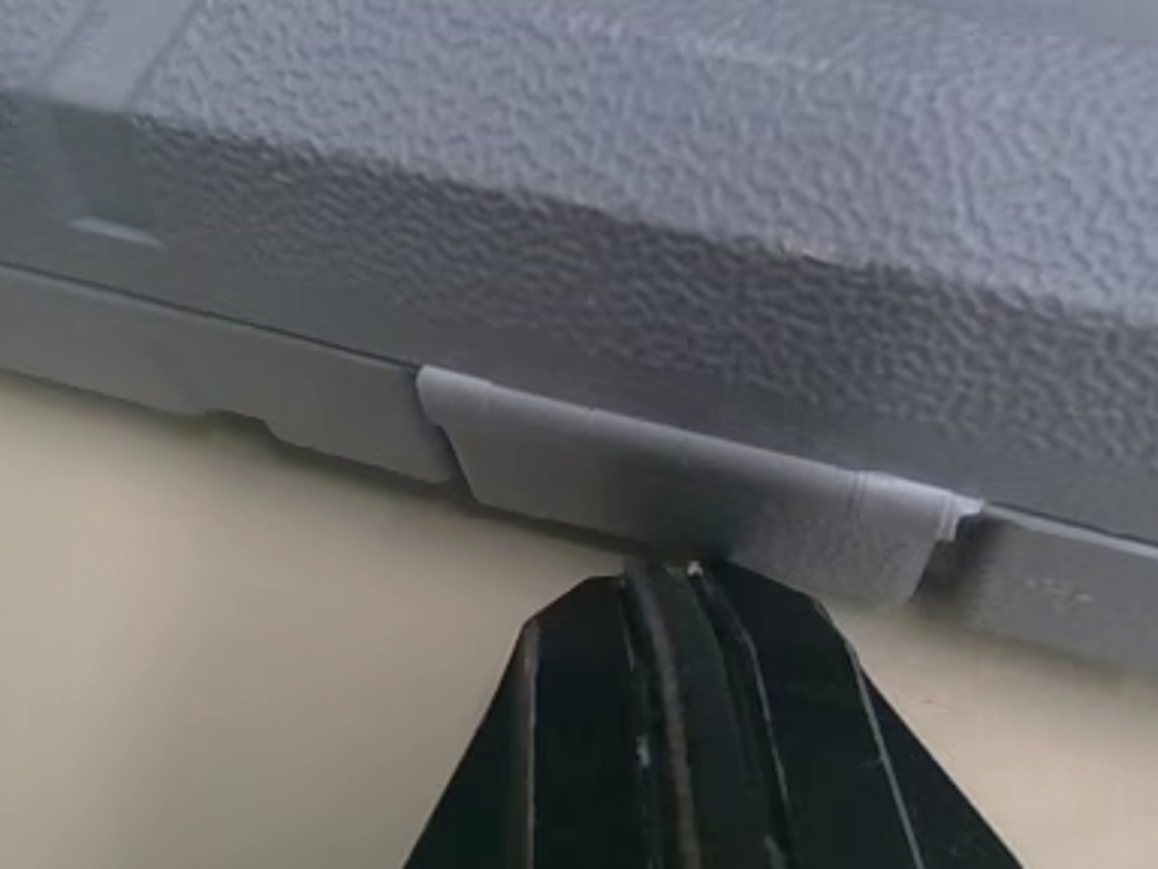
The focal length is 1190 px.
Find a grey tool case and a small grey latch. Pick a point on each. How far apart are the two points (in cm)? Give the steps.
Grey tool case: at (529, 125), depth ≈ 7.1 cm
Small grey latch: at (845, 532), depth ≈ 8.3 cm
Offset across the image ≈ 3.3 cm
Depth offset = 8.3 - 7.1 = 1.2 cm
Total distance = √(offset across the image² + depth offset²) = √(3.3² + 1.2²) = 3.5 cm
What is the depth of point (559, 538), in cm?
10.6
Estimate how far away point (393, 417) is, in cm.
9.3
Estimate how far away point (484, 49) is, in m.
0.073
